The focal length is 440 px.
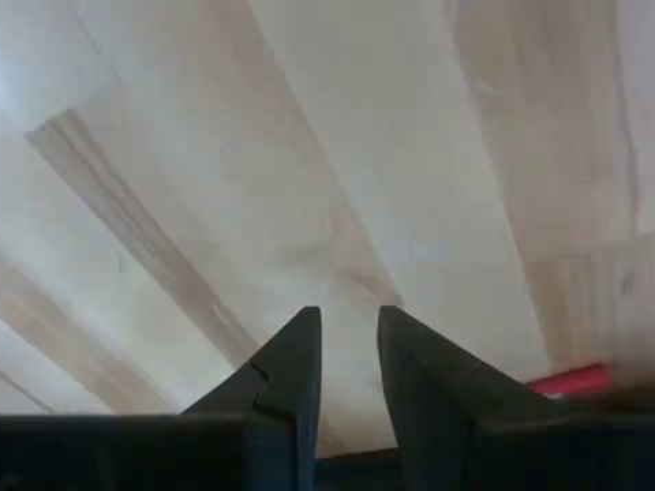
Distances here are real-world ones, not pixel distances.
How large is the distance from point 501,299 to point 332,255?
0.213 ft

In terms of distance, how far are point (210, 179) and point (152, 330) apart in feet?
0.292

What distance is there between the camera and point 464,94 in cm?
12.4

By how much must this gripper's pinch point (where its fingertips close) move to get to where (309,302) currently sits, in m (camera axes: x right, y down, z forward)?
(-0.013, 0.003, 0.068)

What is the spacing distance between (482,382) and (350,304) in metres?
0.108

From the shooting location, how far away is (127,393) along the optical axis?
232mm

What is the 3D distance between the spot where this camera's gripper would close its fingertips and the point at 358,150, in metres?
0.055

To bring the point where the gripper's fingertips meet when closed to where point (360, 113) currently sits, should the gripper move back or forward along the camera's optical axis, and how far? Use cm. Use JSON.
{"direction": "forward", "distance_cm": 2.0}

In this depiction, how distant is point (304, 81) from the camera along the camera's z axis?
125 mm

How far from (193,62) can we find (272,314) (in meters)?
0.101

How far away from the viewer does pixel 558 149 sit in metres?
0.131

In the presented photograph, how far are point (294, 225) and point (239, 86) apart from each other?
50mm

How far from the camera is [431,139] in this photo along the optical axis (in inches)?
5.22

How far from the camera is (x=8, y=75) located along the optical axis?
131 mm

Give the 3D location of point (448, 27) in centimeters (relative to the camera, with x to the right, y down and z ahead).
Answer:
(3.1, -5.5, 11.4)

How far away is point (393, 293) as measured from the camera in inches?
6.72

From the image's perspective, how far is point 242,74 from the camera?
0.125m

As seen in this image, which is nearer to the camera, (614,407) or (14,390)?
(614,407)

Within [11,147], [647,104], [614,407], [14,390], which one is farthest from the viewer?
[14,390]

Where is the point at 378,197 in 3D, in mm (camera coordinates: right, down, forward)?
(16, -16, 146)

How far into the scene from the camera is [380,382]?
204 millimetres

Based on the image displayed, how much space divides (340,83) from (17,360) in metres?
0.221

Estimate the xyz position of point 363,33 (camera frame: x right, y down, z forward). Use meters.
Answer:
(0.009, -0.055, 0.117)

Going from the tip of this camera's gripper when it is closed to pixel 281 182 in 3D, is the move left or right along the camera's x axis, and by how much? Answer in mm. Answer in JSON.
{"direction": "left", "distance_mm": 21}

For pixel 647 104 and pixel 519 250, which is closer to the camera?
pixel 647 104

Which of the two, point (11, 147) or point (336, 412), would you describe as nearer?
point (11, 147)

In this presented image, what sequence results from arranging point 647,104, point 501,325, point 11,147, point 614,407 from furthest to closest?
point 614,407 → point 501,325 → point 11,147 → point 647,104
